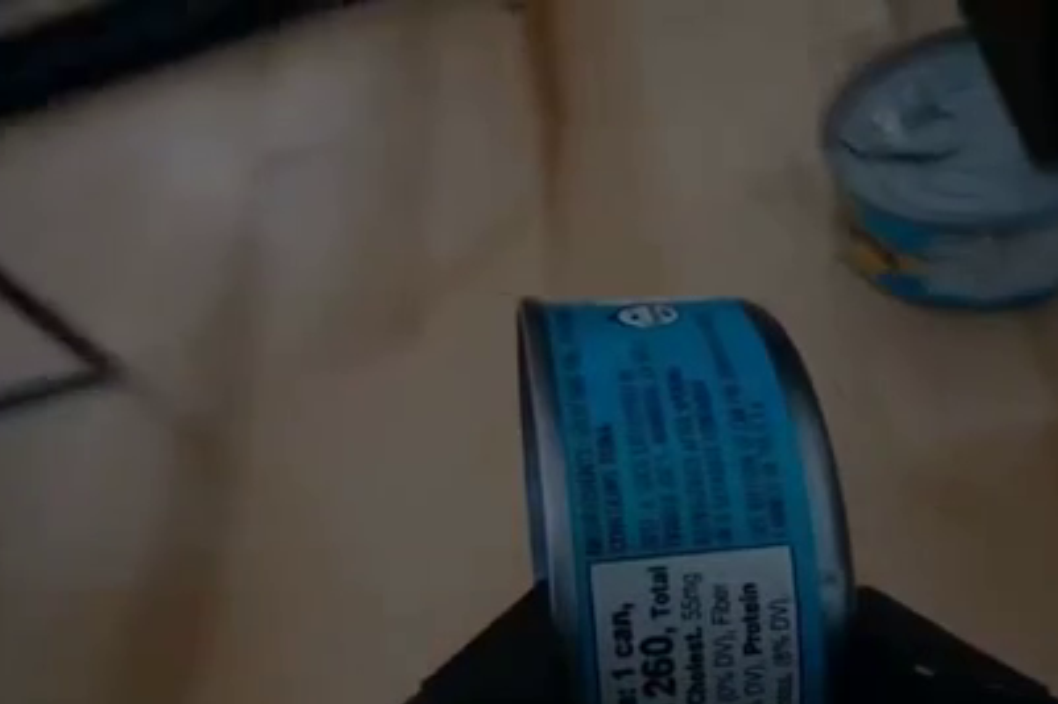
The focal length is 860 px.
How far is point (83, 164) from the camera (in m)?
0.432
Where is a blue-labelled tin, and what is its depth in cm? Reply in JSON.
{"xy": [682, 475], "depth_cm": 9.7}
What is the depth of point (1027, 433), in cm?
21.3
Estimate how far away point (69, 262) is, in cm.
38.5
